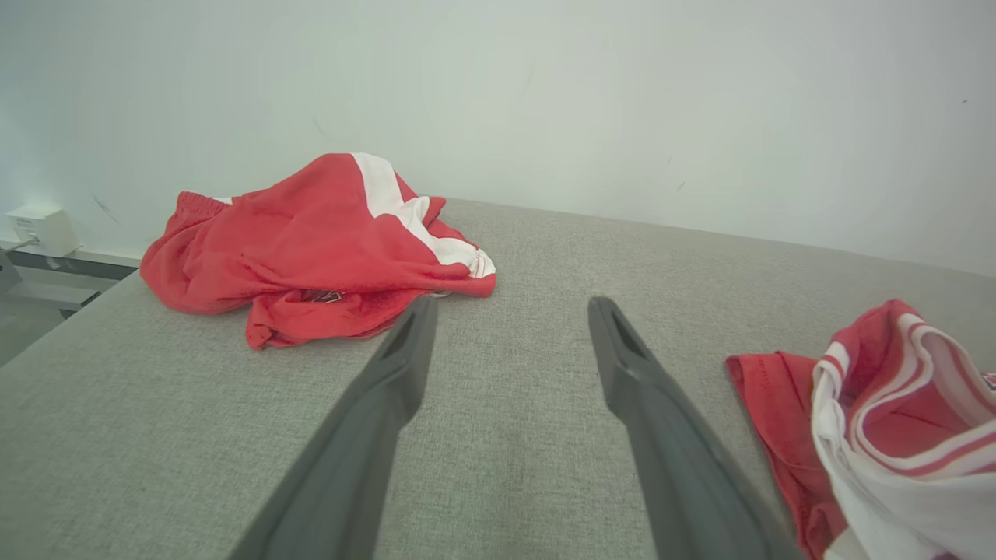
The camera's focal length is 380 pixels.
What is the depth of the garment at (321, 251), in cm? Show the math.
Physical size: about 21.2 cm
Opposite edges: (157, 295), (440, 220)
Size in the image = sqrt((440 - 157)^2 + (295 - 220)^2) = 293 px
Depth = focal length * physical size / size in the image = 380 * 21.2 / 293 = 27.5 cm
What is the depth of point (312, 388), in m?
0.206
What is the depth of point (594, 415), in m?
0.205
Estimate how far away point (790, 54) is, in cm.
49.9
